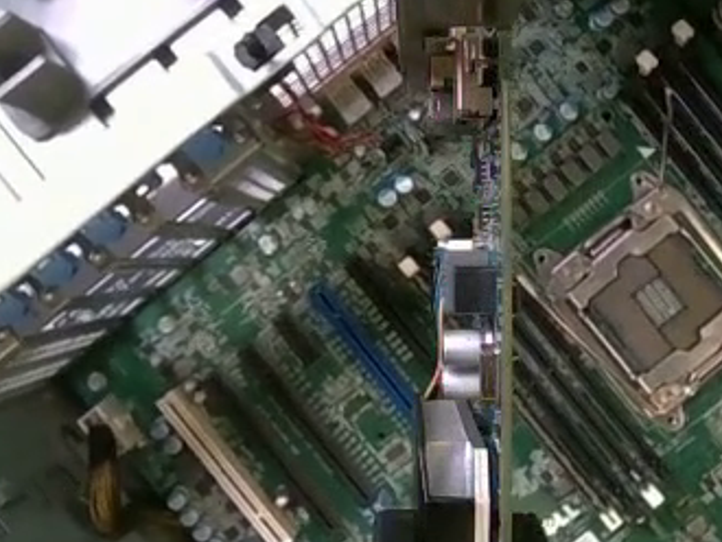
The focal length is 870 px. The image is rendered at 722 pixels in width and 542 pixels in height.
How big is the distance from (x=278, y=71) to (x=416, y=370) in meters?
0.181

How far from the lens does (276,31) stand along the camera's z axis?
0.240 m

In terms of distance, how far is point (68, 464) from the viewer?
365 millimetres

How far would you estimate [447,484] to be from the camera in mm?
146

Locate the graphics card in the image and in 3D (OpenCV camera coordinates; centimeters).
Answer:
(467, 396), at (2.0, 2.4, 16.2)

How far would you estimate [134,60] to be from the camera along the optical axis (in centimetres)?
40.9

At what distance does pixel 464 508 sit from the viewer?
142 mm

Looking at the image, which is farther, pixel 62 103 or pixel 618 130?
pixel 62 103

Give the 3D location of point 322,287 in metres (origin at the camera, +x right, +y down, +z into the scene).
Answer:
(-0.017, 0.007, 0.384)

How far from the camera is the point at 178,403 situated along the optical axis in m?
0.378

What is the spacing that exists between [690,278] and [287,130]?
18.8 cm

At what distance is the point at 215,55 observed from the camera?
241mm

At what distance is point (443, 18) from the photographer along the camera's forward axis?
147mm

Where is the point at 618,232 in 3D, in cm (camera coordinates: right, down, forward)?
(11.4, -1.7, 37.9)

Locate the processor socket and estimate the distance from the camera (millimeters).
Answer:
[659,287], 380 millimeters

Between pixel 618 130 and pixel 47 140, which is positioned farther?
pixel 47 140

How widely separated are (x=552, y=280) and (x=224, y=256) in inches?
5.78

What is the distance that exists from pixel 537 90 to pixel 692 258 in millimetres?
102

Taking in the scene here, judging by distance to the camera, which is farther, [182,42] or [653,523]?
[182,42]
